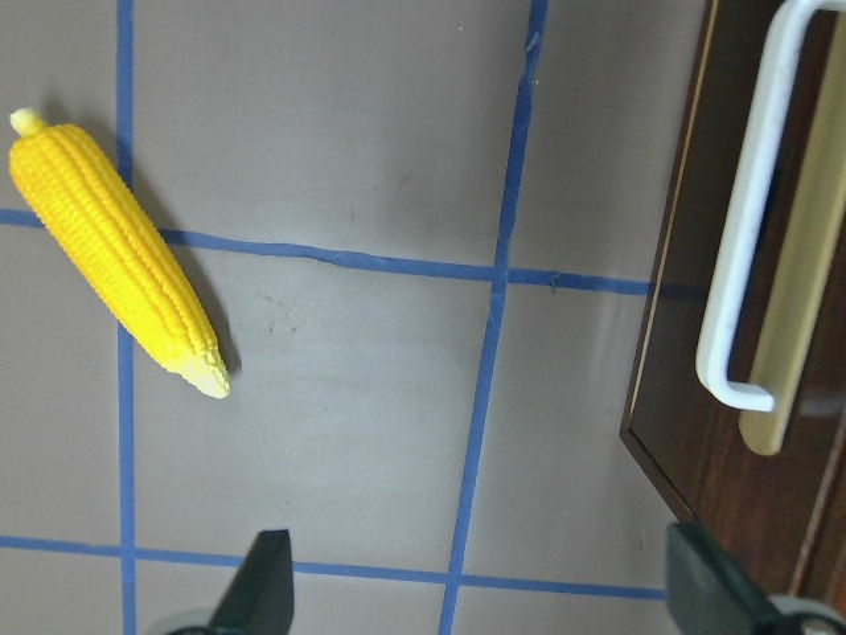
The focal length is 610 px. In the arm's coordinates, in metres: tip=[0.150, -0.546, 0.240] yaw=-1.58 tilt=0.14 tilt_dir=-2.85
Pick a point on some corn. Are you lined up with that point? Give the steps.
Corn: pixel (62, 175)
Spot straight below the gripper: (431, 311)
Gap right in the picture ≈ -0.202 m
Gap up in the picture ≈ 0.093 m
Picture right, in the arm's axes = (cos(yaw), sin(yaw)) = (cos(-1.58), sin(-1.58)) = (-0.009, -1.000)
Picture up, in the arm's axes = (-sin(yaw), cos(yaw)) = (1.000, -0.009)
Move = gap right × picture right + gap up × picture up = -0.202 × (-0.009, -1.000) + 0.093 × (1.000, -0.009) = (0.095, 0.201) m
Goal = tip + move = (0.150, -0.546) + (0.095, 0.201) = (0.245, -0.345) m
Length of the move = √(0.095² + 0.201²) = 0.222 m
Lined up (within 0.02 m)? 0.222 ≥ 0.02, so no
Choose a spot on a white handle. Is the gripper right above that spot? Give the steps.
White handle: pixel (776, 73)
Spot straight below the gripper: (431, 311)
Gap right in the picture ≈ 0.127 m
Gap up in the picture ≈ 0.126 m
Picture right, in the arm's axes = (cos(yaw), sin(yaw)) = (cos(-1.58), sin(-1.58)) = (-0.009, -1.000)
Picture up, in the arm's axes = (-sin(yaw), cos(yaw)) = (1.000, -0.009)
Move = gap right × picture right + gap up × picture up = 0.127 × (-0.009, -1.000) + 0.126 × (1.000, -0.009) = (0.125, -0.128) m
Goal = tip + move = (0.150, -0.546) + (0.125, -0.128) = (0.275, -0.674) m
Length of the move = √(0.125² + (-0.128)²) = 0.179 m
Lined up (within 0.02 m)? 0.179 ≥ 0.02, so no
